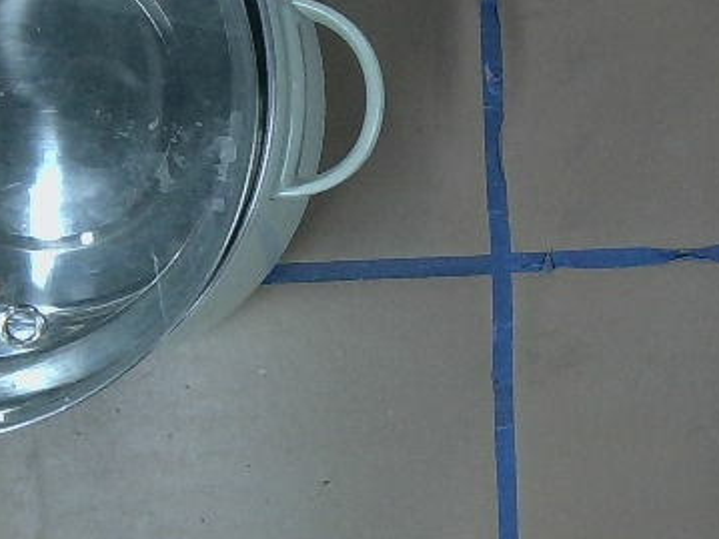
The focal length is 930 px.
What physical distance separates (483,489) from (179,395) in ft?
0.533

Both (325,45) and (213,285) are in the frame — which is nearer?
(213,285)

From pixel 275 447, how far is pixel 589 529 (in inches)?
6.62

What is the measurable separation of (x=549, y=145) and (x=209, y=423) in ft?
0.726

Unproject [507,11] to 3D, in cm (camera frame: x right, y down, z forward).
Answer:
(7.1, -12.4, 44.8)

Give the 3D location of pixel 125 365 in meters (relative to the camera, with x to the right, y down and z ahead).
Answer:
(-0.081, 0.034, 0.333)

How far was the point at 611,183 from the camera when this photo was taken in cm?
45.2

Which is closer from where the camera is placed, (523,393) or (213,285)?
(213,285)

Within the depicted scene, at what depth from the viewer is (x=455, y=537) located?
477mm

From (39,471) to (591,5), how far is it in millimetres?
362

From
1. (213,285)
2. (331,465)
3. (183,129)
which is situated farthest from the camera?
(331,465)

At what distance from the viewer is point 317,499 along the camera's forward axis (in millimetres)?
481

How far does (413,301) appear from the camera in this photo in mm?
466

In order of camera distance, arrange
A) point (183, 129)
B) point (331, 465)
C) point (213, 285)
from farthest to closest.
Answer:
1. point (331, 465)
2. point (183, 129)
3. point (213, 285)

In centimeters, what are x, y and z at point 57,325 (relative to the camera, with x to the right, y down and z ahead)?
(-11.3, 2.1, 36.3)

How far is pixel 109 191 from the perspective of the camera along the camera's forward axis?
38.7cm

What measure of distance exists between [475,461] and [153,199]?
210 mm

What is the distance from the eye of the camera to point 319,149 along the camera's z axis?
41.7 centimetres

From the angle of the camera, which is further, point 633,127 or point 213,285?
point 633,127

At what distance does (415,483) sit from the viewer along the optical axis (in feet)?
1.562

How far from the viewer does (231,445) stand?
0.482m

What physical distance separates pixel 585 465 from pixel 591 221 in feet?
0.412

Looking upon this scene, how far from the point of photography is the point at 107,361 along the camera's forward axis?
341mm
